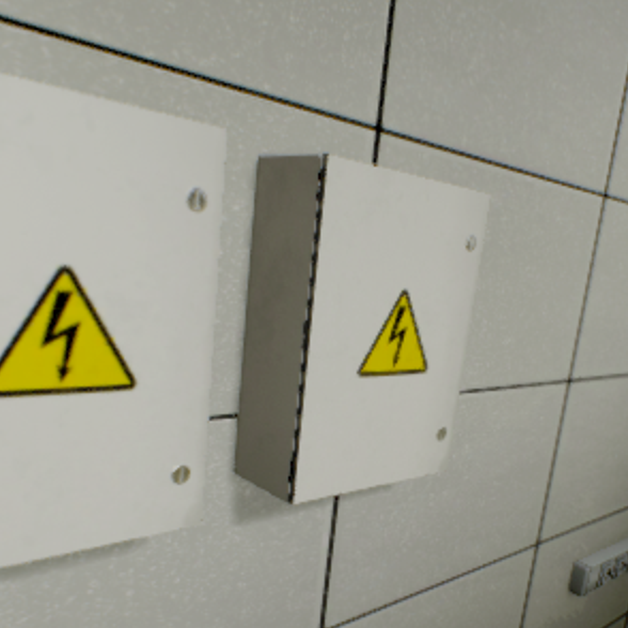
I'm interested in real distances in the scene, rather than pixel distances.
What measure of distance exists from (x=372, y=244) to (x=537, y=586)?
1378mm

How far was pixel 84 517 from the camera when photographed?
82 centimetres

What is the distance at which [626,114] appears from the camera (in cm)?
174

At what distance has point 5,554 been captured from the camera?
76cm

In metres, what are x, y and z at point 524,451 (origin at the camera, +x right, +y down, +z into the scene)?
(0.56, 0.37, 1.71)

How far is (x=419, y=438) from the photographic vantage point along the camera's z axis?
1179 mm

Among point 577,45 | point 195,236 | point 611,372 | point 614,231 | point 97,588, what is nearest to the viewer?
point 195,236

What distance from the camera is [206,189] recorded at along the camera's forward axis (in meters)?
0.86

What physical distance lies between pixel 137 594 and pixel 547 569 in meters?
1.35

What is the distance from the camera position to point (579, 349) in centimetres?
180

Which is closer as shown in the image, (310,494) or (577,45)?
(310,494)

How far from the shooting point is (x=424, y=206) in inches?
43.2

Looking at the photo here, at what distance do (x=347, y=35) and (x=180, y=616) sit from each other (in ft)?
3.23

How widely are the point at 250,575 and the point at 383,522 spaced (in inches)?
13.2

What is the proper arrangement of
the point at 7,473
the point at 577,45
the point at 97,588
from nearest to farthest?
the point at 7,473, the point at 97,588, the point at 577,45

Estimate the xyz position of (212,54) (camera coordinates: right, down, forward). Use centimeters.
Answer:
(-13, -34, 103)

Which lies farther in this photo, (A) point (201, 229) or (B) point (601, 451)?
(B) point (601, 451)

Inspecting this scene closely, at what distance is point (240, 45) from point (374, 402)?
55 centimetres

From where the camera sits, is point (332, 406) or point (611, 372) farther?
point (611, 372)

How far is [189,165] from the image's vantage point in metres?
0.84

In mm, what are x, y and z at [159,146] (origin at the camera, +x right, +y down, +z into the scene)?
(-165, -175, 818)

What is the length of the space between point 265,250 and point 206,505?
1.39 feet

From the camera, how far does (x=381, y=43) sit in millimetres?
1212
